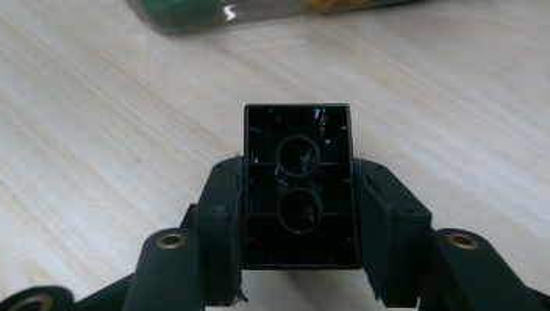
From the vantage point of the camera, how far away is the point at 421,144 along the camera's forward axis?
136 millimetres

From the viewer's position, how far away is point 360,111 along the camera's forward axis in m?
0.142

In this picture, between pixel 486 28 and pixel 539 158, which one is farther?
pixel 486 28

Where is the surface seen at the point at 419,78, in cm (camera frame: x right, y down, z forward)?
(6.2, -3.3, 14.6)

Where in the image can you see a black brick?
(297, 186)

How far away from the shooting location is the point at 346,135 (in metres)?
0.091

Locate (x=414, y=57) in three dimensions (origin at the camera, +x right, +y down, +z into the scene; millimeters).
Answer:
(61, -43, 150)

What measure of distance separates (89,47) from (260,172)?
0.424 ft

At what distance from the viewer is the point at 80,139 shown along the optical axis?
14.7 centimetres

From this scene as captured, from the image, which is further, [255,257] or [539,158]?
[539,158]

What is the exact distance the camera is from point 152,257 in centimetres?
6.2

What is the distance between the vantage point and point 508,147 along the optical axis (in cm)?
13.3

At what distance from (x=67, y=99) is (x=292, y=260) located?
0.133 metres

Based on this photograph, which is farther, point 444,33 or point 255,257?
point 444,33

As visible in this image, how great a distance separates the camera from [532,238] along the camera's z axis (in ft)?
0.395

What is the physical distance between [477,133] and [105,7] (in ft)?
0.605

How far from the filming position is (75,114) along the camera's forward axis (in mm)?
152

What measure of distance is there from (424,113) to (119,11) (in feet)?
0.505
